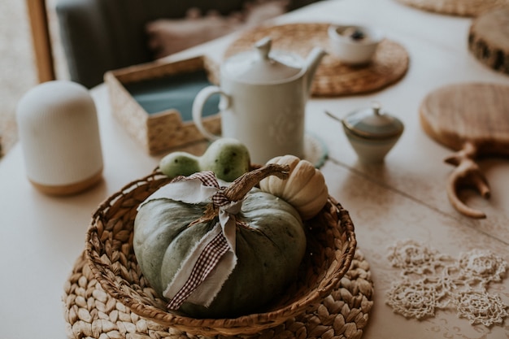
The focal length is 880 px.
Query: What depth does the camera see the checkered ribbon at pixel [208, 249] at? Reply in plain English.
Result: It's roughly 1.05 meters from the lens.
Query: Is the white ceramic teapot at pixel [263, 101] or is the green pumpkin at pixel [254, 249] the farther one from the camera? Reply in plain English.
Result: The white ceramic teapot, I'd say.
Query: How far from the camera would you say the spot at [271, 92] is? Reply in plain English.
Result: The depth is 1.36 meters.
Query: What depth does the camera see the woven rope mat at pixel [330, 63] at? Reply in plain English.
Result: Approximately 1.83 meters.
Query: What is the Euclidean distance between the checkered ribbon at pixel [208, 249] and the white ceramic teapot at pixel [263, 101]? Reply in plain English.
Result: 0.38 meters
Query: Which has the lower depth value, the spot at [96, 182] or the spot at [345, 67]? Reply in plain English.
Result: The nearer one is the spot at [96, 182].
